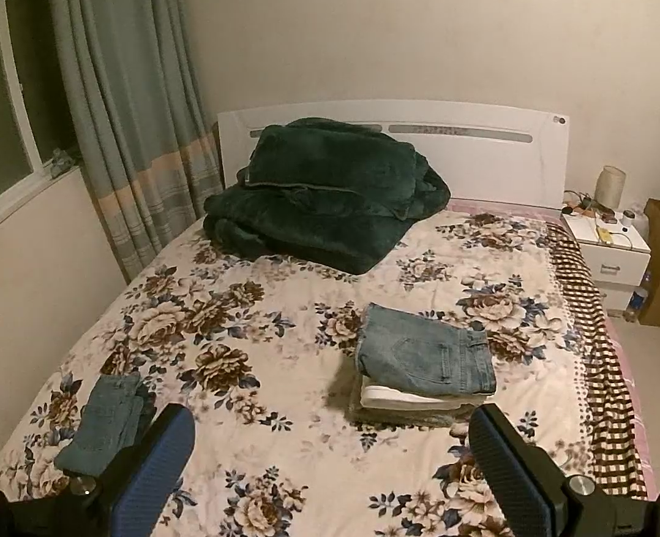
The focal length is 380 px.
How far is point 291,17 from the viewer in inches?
59.75

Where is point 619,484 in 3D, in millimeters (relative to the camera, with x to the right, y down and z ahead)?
(637, 450, 528)

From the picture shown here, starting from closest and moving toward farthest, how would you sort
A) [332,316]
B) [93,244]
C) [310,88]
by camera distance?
1. [332,316]
2. [93,244]
3. [310,88]

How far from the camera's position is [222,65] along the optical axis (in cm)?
173.2

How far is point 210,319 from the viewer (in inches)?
44.49

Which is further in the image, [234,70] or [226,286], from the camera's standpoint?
[234,70]

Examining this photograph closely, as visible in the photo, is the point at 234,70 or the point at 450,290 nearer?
the point at 450,290

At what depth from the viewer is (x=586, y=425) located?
676mm

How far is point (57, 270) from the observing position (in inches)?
47.56

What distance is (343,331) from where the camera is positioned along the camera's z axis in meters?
1.052

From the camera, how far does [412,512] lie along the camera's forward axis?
0.603 metres

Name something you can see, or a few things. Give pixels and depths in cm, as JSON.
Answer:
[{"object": "floral bed", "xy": [327, 499], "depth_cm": 64.9}, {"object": "dark green blanket", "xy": [327, 205], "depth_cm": 138.7}]

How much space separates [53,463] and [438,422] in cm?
100.9

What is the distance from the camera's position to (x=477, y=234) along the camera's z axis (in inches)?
56.48

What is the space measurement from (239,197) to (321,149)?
1.288ft

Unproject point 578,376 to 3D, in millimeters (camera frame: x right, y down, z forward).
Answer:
(661, 269, 803)

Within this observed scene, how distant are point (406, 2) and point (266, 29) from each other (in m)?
0.686

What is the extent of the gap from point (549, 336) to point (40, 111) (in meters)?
2.047
